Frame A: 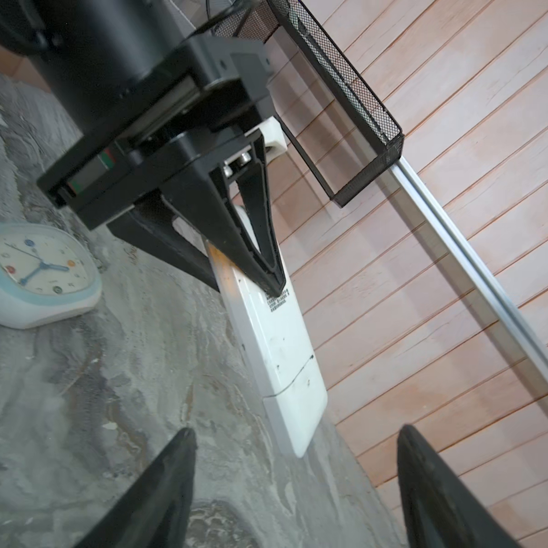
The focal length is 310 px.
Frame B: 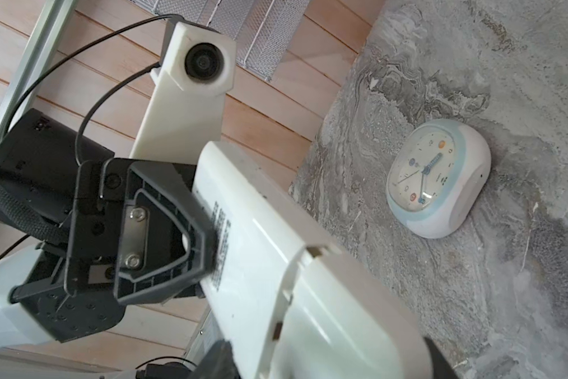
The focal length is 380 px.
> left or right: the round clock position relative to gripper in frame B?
Right.
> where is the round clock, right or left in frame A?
Left.
